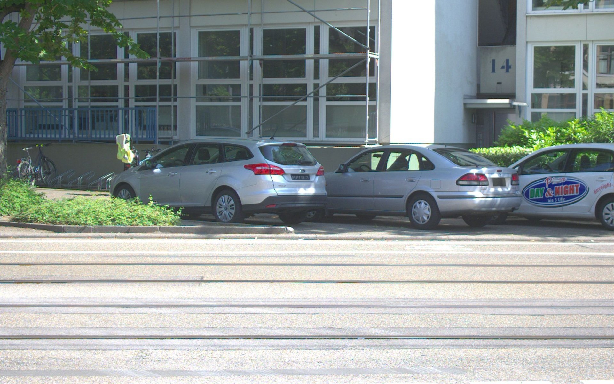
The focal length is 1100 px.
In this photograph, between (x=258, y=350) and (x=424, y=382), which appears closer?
(x=424, y=382)

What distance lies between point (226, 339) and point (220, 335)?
0.08 metres

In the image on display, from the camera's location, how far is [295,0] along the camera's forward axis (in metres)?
27.1

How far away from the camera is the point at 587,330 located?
872 centimetres

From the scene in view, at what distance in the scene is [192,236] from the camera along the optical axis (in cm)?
1650

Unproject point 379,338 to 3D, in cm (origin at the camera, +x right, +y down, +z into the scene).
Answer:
(56, 112, 823)

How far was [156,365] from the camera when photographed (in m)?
7.31

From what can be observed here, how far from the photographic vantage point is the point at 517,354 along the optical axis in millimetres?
7766

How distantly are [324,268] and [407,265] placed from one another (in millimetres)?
980

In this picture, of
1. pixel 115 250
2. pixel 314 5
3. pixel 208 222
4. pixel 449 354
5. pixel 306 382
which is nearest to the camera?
pixel 306 382

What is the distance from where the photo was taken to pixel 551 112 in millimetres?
31827

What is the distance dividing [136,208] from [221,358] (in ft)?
32.7

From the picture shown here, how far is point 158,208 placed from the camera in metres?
17.4

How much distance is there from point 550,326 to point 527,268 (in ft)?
12.8

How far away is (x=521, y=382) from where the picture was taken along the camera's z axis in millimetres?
7035

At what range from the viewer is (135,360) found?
24.9ft

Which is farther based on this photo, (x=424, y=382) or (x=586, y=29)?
(x=586, y=29)

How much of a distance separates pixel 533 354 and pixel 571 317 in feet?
5.63

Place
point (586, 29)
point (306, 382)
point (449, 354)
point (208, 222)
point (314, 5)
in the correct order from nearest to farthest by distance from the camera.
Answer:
point (306, 382) < point (449, 354) < point (208, 222) < point (314, 5) < point (586, 29)

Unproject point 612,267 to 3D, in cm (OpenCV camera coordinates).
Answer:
(362, 92, 1289)

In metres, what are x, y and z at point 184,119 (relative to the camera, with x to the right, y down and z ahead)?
(-3.13, -1.75, 28.40)

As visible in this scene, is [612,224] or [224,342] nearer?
[224,342]

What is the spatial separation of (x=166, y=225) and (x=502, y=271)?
6334 millimetres
